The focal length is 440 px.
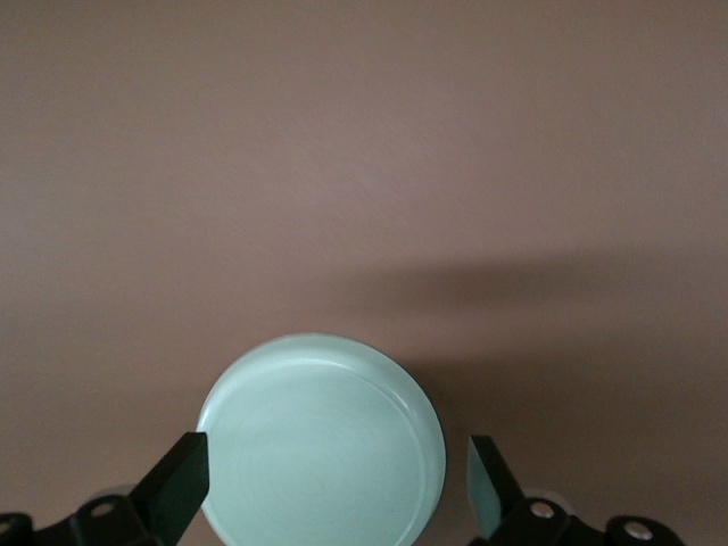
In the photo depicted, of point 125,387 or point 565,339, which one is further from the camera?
point 125,387

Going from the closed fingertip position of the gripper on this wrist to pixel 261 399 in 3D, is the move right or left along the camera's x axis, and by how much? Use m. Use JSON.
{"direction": "left", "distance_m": 0.061}

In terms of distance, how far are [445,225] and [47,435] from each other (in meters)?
0.348

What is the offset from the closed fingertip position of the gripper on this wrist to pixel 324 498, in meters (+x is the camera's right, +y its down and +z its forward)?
(-0.019, 0.088, 0.134)

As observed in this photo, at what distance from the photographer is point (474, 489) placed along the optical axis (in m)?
0.139

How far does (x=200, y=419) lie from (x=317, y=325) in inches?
4.07

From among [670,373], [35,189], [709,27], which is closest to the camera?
[709,27]

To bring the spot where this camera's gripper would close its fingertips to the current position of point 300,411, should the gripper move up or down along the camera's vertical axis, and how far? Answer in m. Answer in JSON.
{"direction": "down", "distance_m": 0.026}

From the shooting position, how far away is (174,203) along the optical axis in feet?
1.011

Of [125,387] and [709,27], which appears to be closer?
[709,27]

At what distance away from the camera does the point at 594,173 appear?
0.276 meters

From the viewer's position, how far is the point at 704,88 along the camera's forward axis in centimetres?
26.3

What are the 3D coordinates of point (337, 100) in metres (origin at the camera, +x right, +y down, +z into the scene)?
(-0.020, -0.115, 0.285)

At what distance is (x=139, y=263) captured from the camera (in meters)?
0.317

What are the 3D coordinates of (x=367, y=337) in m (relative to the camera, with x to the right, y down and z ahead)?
(0.000, 0.041, 0.306)

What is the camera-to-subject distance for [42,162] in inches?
12.36

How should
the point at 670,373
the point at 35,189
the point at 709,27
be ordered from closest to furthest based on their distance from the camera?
1. the point at 709,27
2. the point at 670,373
3. the point at 35,189

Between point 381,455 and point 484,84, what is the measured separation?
0.809ft

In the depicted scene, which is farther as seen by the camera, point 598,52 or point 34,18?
point 34,18

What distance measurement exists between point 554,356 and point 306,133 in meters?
0.223

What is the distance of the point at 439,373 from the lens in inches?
12.11

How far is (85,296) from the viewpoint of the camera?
324 millimetres

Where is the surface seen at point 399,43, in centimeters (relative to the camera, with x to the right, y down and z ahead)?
(2.0, -14.8, 27.7)

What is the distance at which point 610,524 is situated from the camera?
0.099 m

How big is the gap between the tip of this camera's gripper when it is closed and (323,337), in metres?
0.146

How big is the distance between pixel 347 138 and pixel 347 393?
0.166m

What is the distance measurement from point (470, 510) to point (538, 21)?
13.09 inches
